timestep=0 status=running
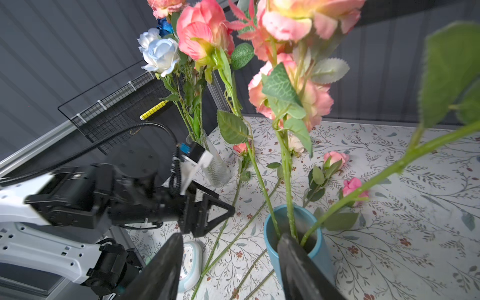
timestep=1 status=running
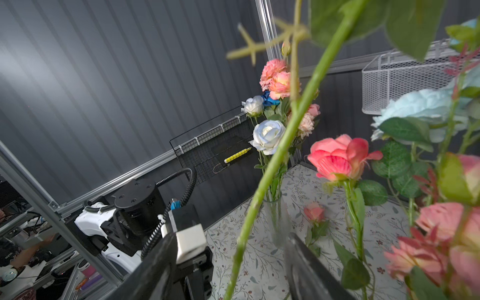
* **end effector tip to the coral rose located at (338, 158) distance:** 0.184 m
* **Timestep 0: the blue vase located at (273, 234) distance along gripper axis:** 0.095 m
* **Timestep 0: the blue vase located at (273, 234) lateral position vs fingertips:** right 0.060 m
